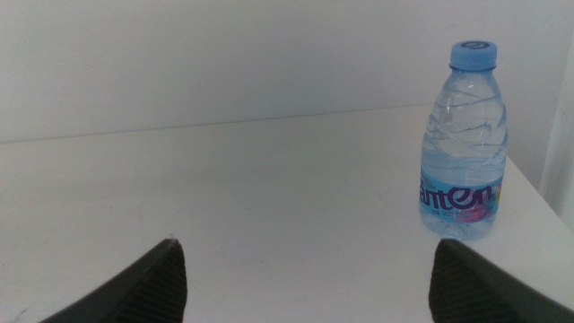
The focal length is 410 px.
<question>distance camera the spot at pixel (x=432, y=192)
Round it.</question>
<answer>0.34 m</answer>
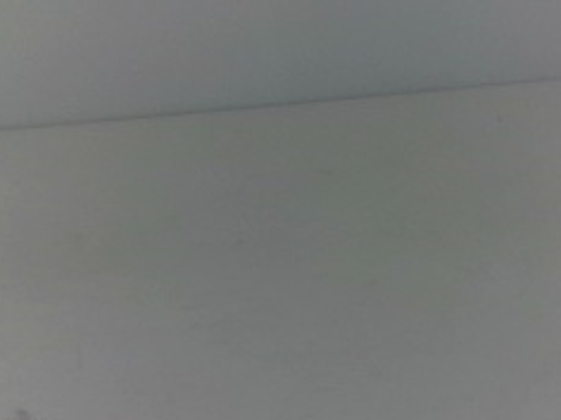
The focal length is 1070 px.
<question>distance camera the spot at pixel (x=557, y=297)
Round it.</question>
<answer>0.43 m</answer>
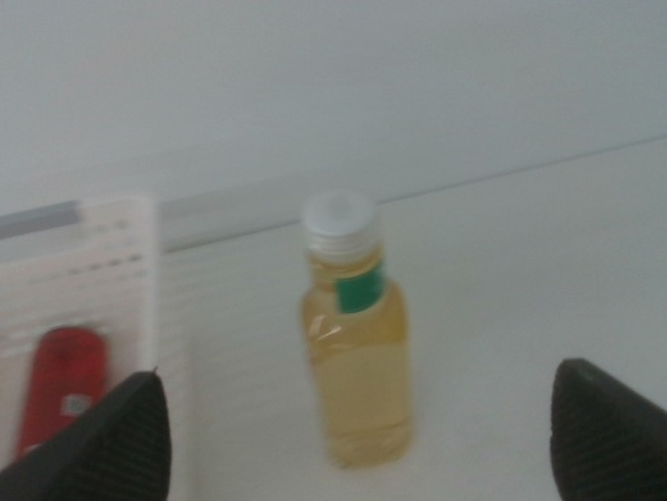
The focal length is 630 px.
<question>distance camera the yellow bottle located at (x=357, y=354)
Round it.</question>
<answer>0.34 m</answer>
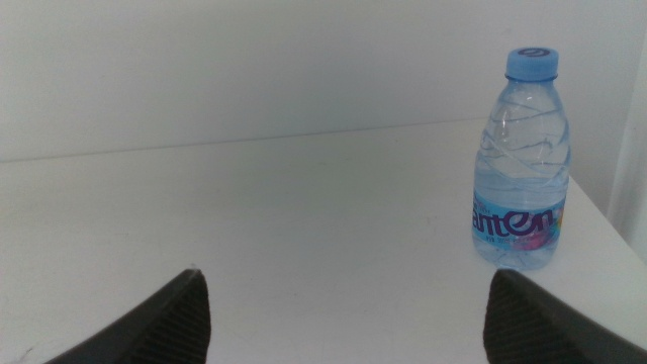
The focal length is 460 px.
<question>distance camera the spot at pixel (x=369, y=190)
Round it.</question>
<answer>0.49 m</answer>
